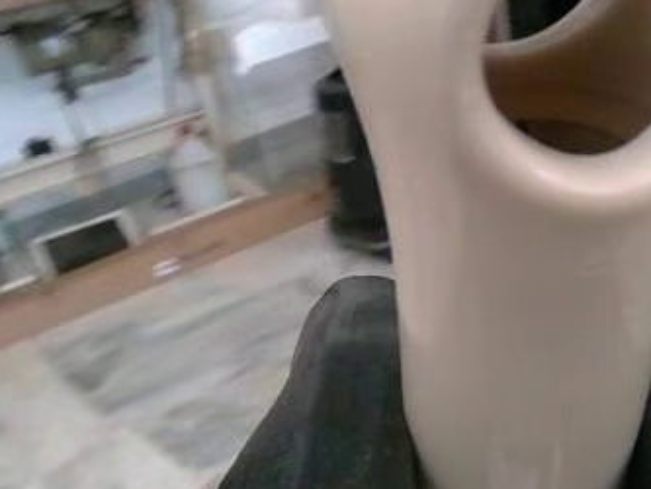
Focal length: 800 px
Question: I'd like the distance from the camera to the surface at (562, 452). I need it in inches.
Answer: That's 2.5in.

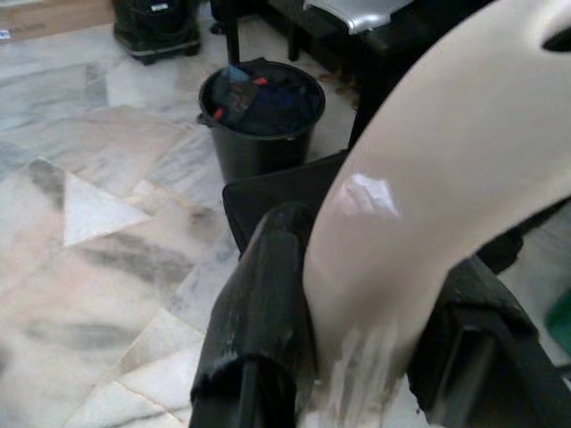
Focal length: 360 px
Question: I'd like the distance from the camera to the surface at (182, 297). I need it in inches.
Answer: That's 32.5in.

